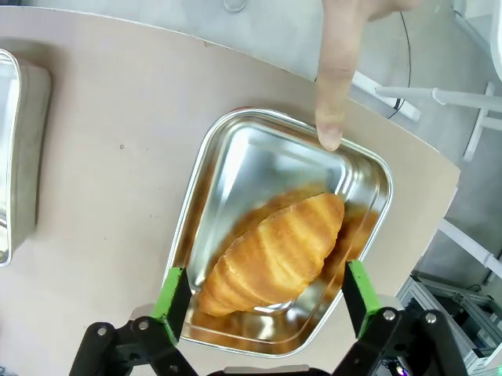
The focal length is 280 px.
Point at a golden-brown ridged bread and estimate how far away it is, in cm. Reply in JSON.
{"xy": [271, 264], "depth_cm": 19.4}
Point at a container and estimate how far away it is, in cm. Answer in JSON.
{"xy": [25, 82], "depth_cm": 13.8}
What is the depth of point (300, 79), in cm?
19.6
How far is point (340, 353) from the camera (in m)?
0.30
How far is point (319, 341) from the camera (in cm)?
28.6
